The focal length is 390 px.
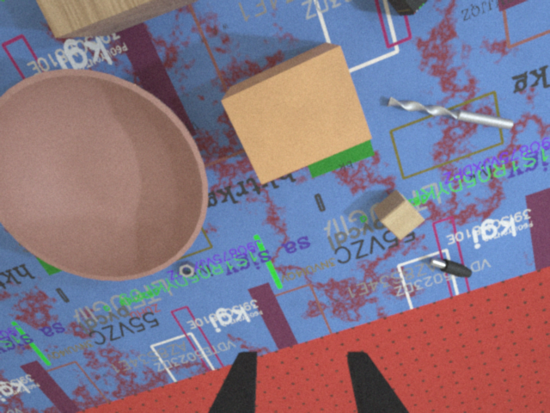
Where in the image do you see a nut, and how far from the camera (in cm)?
(186, 272), 27.7 cm

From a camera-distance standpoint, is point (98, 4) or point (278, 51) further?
point (278, 51)

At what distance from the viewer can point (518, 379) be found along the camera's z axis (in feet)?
3.945

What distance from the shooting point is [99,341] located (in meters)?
0.305

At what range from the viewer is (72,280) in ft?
0.925

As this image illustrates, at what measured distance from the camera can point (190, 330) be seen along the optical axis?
302 mm

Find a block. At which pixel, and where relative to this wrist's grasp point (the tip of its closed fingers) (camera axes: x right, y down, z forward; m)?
[297,112], offset (0.002, -0.090, 0.067)

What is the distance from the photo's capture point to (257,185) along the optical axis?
0.831 ft

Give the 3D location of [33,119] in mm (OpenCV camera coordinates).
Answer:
(-134, -48, 218)

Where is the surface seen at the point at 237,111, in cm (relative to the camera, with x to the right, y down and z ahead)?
(-1.8, -4.5, 18.5)

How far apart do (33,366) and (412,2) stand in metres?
0.368

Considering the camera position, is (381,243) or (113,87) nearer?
(113,87)

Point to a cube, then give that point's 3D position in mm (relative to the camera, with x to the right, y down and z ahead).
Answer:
(398, 214), at (76, 5, 241)

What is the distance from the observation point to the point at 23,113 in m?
0.211

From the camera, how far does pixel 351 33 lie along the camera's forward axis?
0.217 m

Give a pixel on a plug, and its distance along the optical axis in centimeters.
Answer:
(451, 268), 27.0 centimeters

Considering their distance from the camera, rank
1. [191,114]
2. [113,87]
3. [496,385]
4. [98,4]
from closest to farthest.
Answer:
[98,4]
[113,87]
[191,114]
[496,385]

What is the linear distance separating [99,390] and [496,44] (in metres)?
0.379

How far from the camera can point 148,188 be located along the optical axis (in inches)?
9.81

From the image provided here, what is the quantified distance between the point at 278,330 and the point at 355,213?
0.112 m

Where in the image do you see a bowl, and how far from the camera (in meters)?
(98, 175), 0.245 meters

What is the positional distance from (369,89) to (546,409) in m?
1.493
